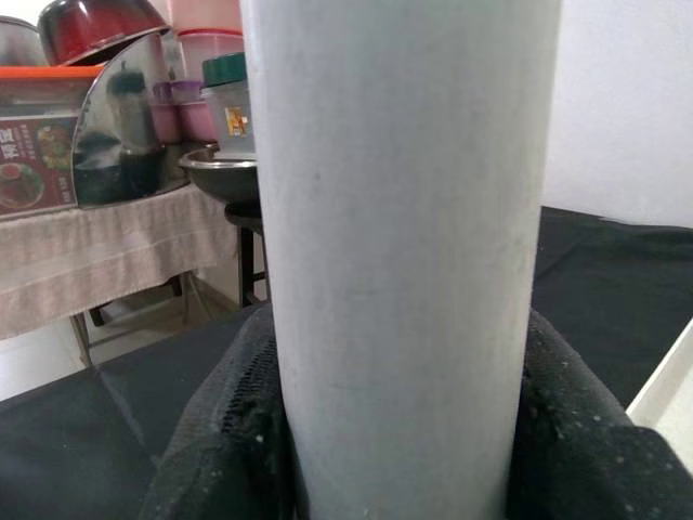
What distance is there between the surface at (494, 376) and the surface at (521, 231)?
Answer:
1.9 cm
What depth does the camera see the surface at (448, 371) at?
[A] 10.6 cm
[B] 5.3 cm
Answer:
B
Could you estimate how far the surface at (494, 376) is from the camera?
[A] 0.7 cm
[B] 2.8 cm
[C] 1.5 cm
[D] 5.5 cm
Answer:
D
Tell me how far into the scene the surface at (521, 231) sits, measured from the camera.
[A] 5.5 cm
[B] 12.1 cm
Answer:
A
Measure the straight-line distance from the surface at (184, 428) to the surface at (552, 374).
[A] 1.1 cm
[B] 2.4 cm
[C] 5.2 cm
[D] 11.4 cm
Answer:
C
